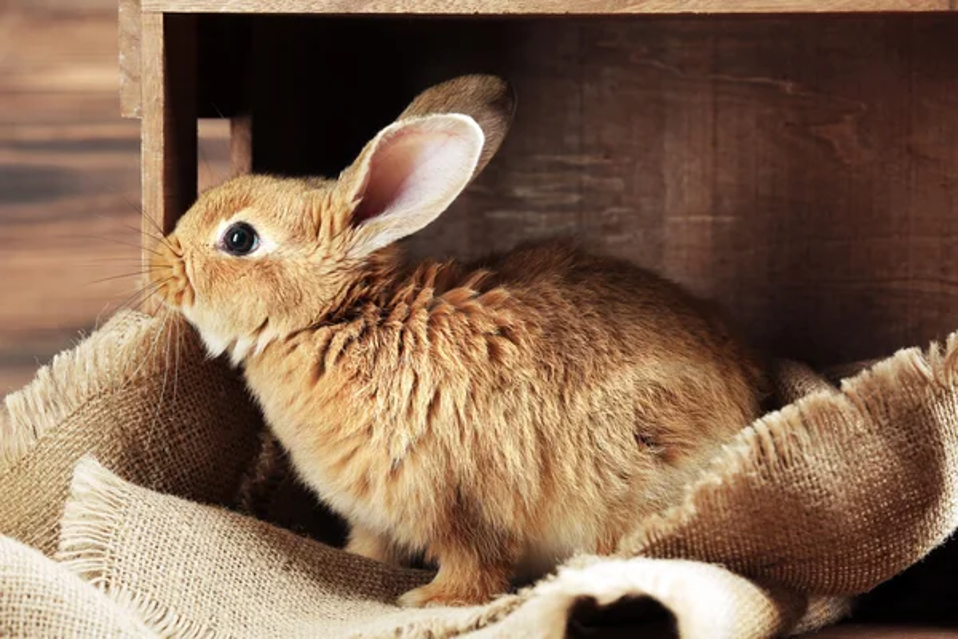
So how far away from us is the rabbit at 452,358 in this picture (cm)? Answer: 101.8 centimetres
